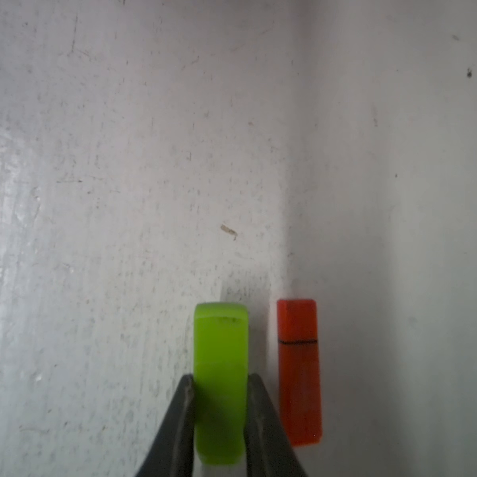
The physical width of the capped orange drive at [299, 372] comes out to 18 millimetres.
Judging by eye, the capped orange drive at [299, 372] is 114 millimetres from the camera.
The 3D distance between the capped orange drive at [299, 372] and the lime-green cover at [222, 372] comes to 43 millimetres.
